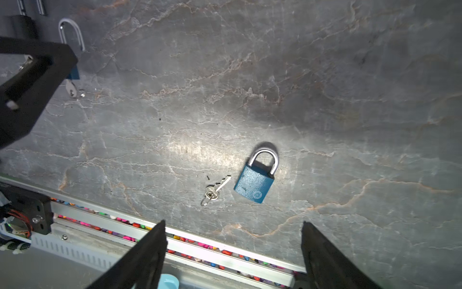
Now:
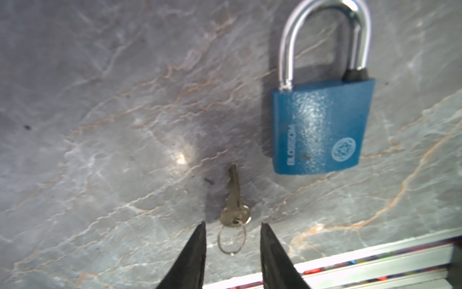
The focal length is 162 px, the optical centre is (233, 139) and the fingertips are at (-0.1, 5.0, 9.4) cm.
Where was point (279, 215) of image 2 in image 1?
[226, 209]
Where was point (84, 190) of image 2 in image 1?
[158, 150]
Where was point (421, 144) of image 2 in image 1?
[288, 212]
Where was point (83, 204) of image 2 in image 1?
[153, 154]
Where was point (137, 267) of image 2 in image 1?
[148, 196]
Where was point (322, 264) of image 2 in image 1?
[232, 250]
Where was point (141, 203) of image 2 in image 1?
[176, 169]
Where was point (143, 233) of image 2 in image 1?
[166, 181]
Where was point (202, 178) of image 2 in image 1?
[206, 175]
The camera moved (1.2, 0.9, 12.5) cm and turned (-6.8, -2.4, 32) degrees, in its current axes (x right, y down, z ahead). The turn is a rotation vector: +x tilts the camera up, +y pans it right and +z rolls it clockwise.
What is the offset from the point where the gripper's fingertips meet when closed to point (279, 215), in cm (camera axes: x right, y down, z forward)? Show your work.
Same point in image 1: (226, 209)
Lens distortion: small
Corrected for the turn = (226, 209) rotated by (6.8, 2.4, -32) degrees = (264, 180)
Parallax in y = 180 - 215 = -35 px
Pixels from centre = 180 - 139 = 41 px
Depth = (focal length * move down - pixels from centre * move ahead) / parallax = (162 * 0.9 - 41 * 12.5) / (-35) = (145.8 - 512.5) / (-35) = -366.7 / (-35) = 10.5 cm
Right of the camera ≈ 2.9 cm
Down from the camera ≈ 4.6 cm
Offset = (right, down, depth) - fingertips = (2.9, 4.6, 10.5) - (-0.1, 5.0, 9.4) = (3.0, -0.4, 1.1) cm
If I closed now, would that point be between the fingertips? maybe
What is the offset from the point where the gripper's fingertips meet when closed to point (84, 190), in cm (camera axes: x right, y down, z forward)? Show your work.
Same point in image 1: (158, 150)
Lens distortion: small
Corrected for the turn = (158, 150) rotated by (6.8, 2.4, -32) degrees = (178, 167)
Parallax in x = 178 - 84 = 94 px
Pixels from centre = 178 - 233 = -55 px
Depth = (focal length * move right - pixels from centre * move ahead) / parallax = (162 * 1.2 - (-55) * 12.5) / 94 = (194.4 - (-687.5)) / 94 = 881.9 / 94 = 9.4 cm
Right of the camera ≈ -8.7 cm
Down from the camera ≈ 2.8 cm
Offset = (right, down, depth) - fingertips = (-8.7, 2.8, 9.4) - (-0.1, 5.0, 9.4) = (-8.6, -2.2, 0.0) cm
If I closed now, would that point be between the fingertips? no
